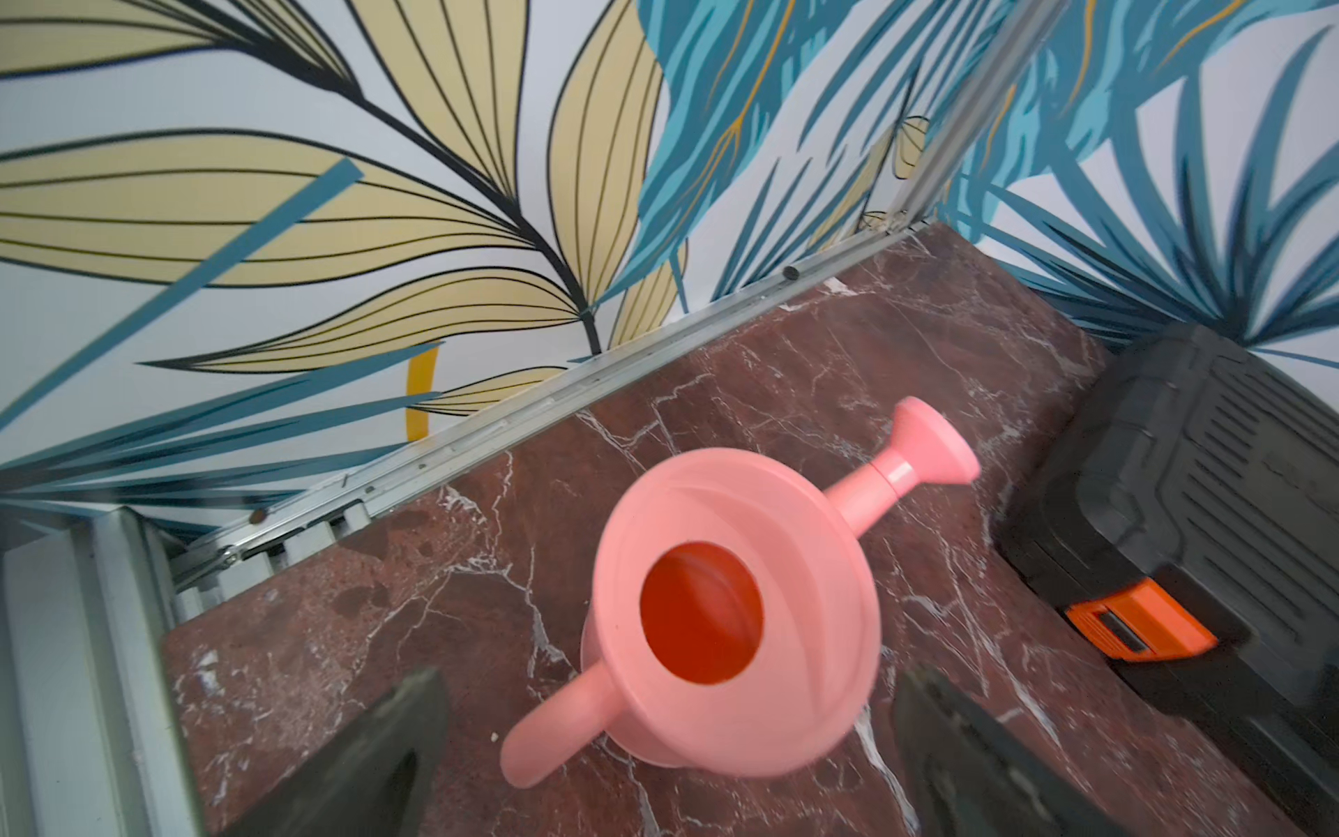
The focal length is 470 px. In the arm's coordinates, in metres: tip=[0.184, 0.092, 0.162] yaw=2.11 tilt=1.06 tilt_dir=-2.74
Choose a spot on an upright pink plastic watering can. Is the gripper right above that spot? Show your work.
Upright pink plastic watering can: pixel (790, 506)
Where the gripper would land: (631, 697)
Gap right in the picture ≈ 0.055 m
Gap up in the picture ≈ 0.057 m
Picture right, in the arm's axes = (cos(yaw), sin(yaw)) = (cos(2.11), sin(2.11)) = (-0.513, 0.858)
Picture up, in the arm's axes = (-sin(yaw), cos(yaw)) = (-0.858, -0.513)
Move = gap right × picture right + gap up × picture up = 0.055 × (-0.513, 0.858) + 0.057 × (-0.858, -0.513) = (-0.077, 0.018) m
New position = tip + move = (0.184, 0.092) + (-0.077, 0.018) = (0.107, 0.110) m
Distance to move = √((-0.077)² + 0.018²) = 0.079 m
Lined up (within 0.02 m)? 0.079 ≥ 0.02, so no
